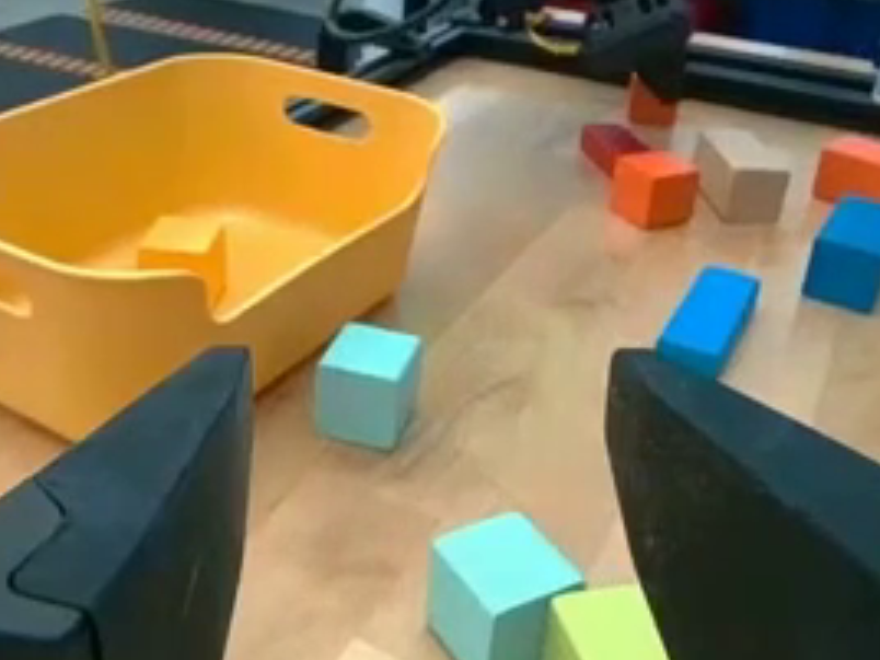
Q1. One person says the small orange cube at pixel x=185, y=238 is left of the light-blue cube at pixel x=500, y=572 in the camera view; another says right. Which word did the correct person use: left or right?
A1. left

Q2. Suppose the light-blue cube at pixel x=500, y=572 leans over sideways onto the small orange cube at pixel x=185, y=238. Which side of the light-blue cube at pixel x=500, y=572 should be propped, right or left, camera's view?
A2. left

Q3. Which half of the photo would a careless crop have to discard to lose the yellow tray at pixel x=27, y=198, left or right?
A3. left

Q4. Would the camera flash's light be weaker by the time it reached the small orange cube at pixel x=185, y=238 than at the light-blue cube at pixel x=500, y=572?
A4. yes

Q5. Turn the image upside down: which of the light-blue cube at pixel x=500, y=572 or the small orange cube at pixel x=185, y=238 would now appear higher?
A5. the light-blue cube

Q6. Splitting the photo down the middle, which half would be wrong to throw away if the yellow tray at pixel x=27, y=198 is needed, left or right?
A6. left

